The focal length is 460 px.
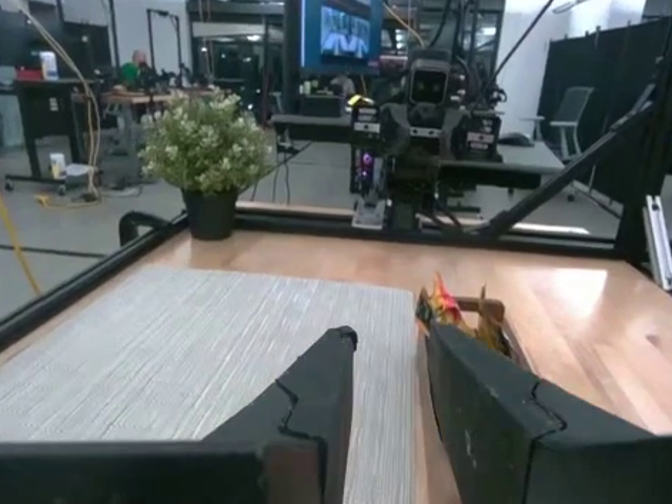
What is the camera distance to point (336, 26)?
1.28 m

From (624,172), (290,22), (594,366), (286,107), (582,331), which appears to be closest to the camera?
(594,366)

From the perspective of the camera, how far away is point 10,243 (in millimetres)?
3018

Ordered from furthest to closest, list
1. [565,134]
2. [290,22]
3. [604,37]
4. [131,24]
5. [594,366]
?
[131,24] → [565,134] → [604,37] → [290,22] → [594,366]

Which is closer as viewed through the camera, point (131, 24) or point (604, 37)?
point (604, 37)

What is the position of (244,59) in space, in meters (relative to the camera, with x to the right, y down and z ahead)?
(-0.928, -1.958, 4.715)

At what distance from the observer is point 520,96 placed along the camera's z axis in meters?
4.43

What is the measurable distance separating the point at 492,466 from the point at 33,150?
5056mm

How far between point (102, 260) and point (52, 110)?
4.31 m

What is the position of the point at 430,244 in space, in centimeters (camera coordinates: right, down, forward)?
(15.2, -1.1, 74.6)

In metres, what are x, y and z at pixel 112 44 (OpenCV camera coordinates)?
(-2.194, -2.026, 4.542)

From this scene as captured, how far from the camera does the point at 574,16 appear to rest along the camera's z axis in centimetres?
407.7

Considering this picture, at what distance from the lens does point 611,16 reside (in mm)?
3912

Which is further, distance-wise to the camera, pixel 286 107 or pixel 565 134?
pixel 565 134

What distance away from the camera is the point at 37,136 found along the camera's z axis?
409.1cm

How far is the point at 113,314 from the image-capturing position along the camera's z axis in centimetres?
49.3

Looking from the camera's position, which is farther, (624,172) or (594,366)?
(624,172)

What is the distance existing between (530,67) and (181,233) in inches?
176.96

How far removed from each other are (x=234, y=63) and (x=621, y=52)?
11.429ft

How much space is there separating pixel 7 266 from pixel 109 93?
81.70 inches

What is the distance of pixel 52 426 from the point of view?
33.3cm

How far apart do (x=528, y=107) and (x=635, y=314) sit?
444.5 centimetres

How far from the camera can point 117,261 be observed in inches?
23.52
